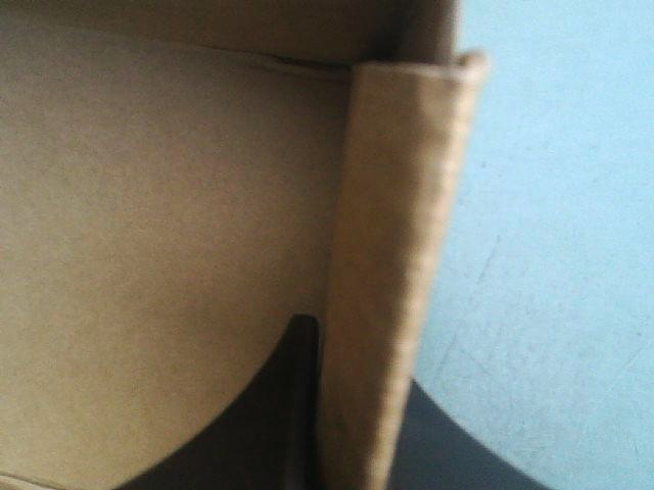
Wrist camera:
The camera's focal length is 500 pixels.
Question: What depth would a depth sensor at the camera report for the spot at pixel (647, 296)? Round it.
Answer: 25 cm

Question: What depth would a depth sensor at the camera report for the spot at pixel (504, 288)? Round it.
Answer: 25 cm

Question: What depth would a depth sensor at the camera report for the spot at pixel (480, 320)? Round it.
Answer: 25 cm

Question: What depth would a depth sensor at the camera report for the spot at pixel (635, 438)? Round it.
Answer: 24 cm

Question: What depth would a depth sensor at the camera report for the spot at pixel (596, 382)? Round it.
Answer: 25 cm

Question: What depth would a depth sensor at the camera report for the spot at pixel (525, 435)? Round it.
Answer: 25 cm

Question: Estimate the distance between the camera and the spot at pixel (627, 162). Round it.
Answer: 25 cm

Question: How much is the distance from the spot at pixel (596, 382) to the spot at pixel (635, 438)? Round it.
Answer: 3 cm

